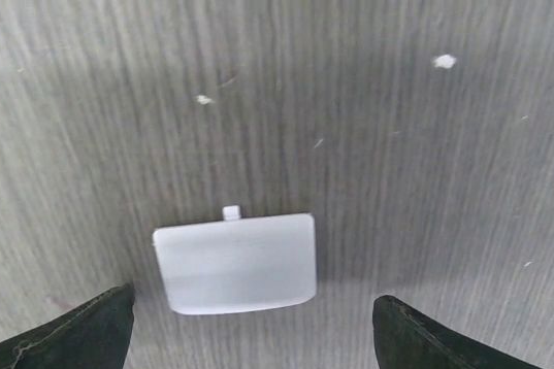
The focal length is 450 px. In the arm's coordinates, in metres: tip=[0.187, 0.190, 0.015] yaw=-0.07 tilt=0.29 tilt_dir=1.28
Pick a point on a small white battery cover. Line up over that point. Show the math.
Small white battery cover: pixel (235, 263)
Spot straight below the gripper: (249, 291)
Offset right in the image ≈ -0.005 m
Offset up in the image ≈ 0.012 m
Image right, in the arm's axes = (cos(yaw), sin(yaw)) = (cos(-0.07), sin(-0.07)) = (0.998, -0.070)
Image up, in the arm's axes = (-sin(yaw), cos(yaw)) = (0.070, 0.998)
Move = offset right * image right + offset up * image up = -0.005 * (0.998, -0.070) + 0.012 * (0.070, 0.998) = (-0.004, 0.012) m
Target = tip + move = (0.187, 0.190) + (-0.004, 0.012) = (0.183, 0.202) m
Distance to move = sqrt((-0.004)^2 + 0.012^2) = 0.013 m
Lined up before the move (within 0.02 m)? 0.013 < 0.02, so yes
